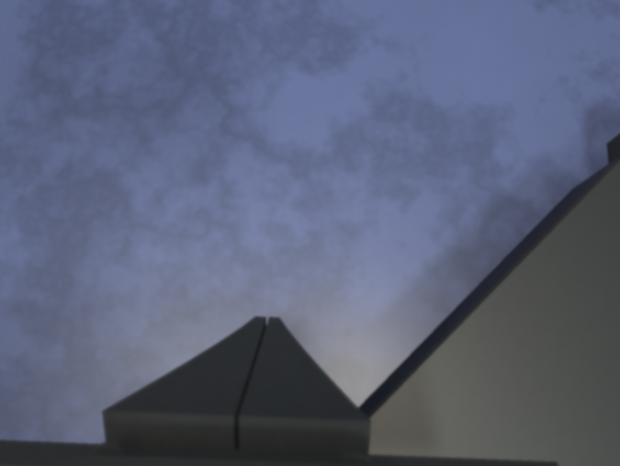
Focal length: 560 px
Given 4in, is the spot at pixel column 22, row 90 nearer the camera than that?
no
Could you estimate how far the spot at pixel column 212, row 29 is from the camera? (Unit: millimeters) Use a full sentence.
Looking through the camera, the spot at pixel column 212, row 29 is about 173mm away.
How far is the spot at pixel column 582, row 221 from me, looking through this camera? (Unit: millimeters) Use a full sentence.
Seen from the camera, the spot at pixel column 582, row 221 lies at a depth of 132mm.
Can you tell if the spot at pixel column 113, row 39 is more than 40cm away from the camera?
no
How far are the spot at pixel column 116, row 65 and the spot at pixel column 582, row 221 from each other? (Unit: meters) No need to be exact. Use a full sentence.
Going straight from the spot at pixel column 116, row 65 to the spot at pixel column 582, row 221 covers 0.14m.
